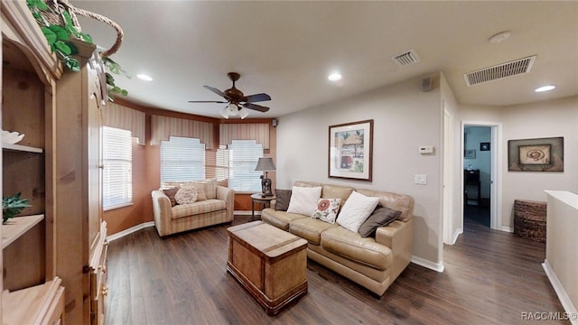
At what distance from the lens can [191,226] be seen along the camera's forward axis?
371 cm

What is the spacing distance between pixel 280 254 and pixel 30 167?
163cm

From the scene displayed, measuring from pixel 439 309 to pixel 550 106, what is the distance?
4.05 m

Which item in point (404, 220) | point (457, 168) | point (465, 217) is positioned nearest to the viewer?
point (404, 220)

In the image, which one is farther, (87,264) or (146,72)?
(146,72)

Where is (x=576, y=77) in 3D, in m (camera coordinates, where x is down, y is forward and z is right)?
(-1.05, 2.53, 3.54)

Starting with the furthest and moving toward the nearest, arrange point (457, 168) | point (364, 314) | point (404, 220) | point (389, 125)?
point (457, 168) > point (389, 125) > point (404, 220) > point (364, 314)

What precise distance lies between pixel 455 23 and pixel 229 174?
4629mm

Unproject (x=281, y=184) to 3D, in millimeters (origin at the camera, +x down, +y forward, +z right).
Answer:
(523, 4852, -181)

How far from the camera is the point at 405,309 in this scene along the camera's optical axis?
73.0 inches

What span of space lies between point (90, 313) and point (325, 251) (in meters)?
2.04

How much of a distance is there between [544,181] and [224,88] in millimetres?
5498

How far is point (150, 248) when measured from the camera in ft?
10.0

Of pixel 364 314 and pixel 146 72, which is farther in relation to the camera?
pixel 146 72

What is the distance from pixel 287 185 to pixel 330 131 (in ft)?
5.42

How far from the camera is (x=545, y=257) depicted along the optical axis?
2.62 metres

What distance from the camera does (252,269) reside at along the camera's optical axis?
6.66 feet

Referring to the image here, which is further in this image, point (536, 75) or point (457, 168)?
point (457, 168)

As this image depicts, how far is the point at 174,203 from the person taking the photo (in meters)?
3.80

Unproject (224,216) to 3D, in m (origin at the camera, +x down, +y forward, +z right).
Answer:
(1.10, 4.18, -1.32)

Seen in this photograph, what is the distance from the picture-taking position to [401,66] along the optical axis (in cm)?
231

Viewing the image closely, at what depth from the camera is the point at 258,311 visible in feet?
6.05

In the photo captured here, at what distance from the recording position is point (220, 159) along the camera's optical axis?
16.4 feet
